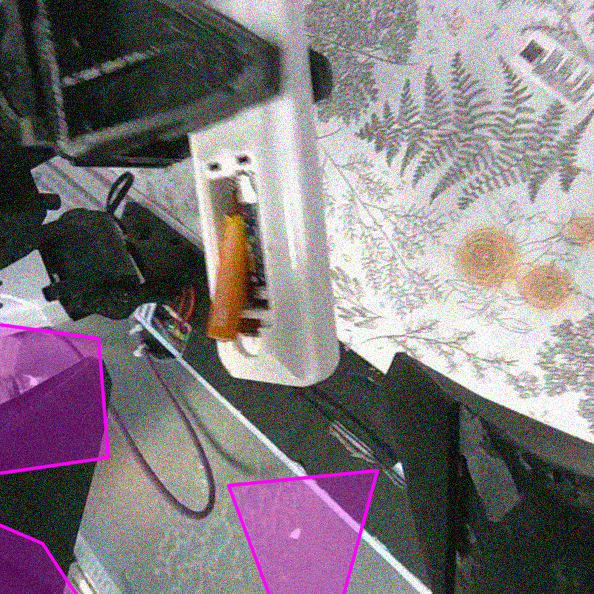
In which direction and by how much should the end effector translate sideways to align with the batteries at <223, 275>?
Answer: 0.8 cm to the left
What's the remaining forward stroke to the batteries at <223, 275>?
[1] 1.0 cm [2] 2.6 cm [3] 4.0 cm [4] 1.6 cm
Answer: 3
